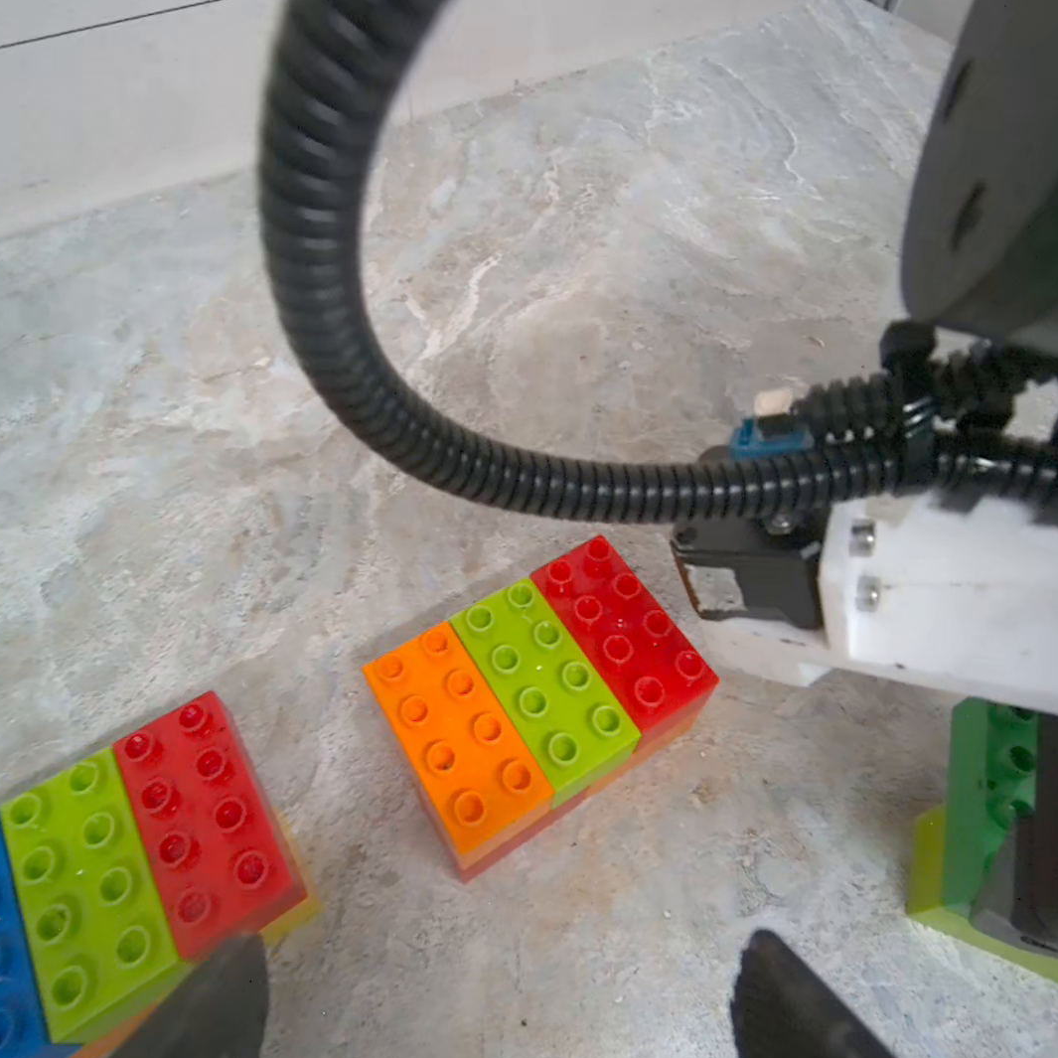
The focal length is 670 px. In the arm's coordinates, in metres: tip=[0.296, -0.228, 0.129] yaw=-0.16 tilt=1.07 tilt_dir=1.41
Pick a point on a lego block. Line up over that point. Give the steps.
Lego block: at (106, 963)
Going straight down, the gripper lands at: (499, 1011)
Offset right in the picture ≈ -0.098 m
Offset up in the picture ≈ 0.007 m
Picture right, in the arm's axes = (cos(yaw), sin(yaw)) = (cos(-0.16), sin(-0.16)) = (0.987, -0.159)
Picture up, in the arm's axes = (-sin(yaw), cos(yaw)) = (0.159, 0.987)
Move = offset right × picture right + offset up × picture up = -0.098 × (0.987, -0.159) + 0.007 × (0.159, 0.987) = (-0.096, 0.022) m
Goal = tip + move = (0.296, -0.228) + (-0.096, 0.022) = (0.200, -0.206) m
Length of the move = √((-0.096)² + 0.022²) = 0.098 m
Already lined up (within 0.02 m)? 0.098 ≥ 0.02, so no
